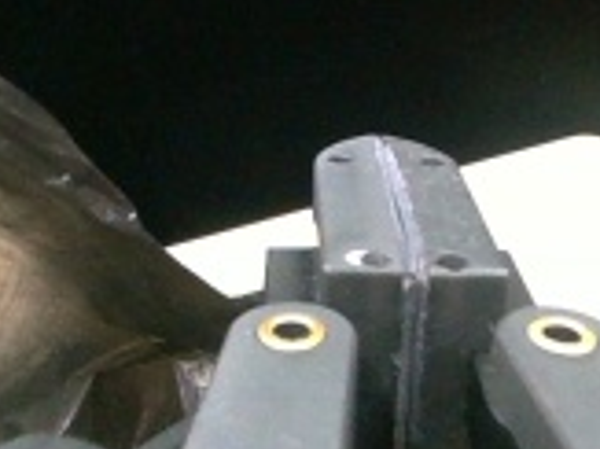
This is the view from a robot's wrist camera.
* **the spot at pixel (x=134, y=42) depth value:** 46.4 inches.
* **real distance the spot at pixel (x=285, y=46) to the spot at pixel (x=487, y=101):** 16.1 inches.
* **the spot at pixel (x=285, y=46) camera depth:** 49.4 inches.
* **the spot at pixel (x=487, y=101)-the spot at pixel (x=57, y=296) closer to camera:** The spot at pixel (x=57, y=296).
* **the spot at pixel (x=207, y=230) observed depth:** 54.9 inches.
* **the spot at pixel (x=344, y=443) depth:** 2.4 inches.
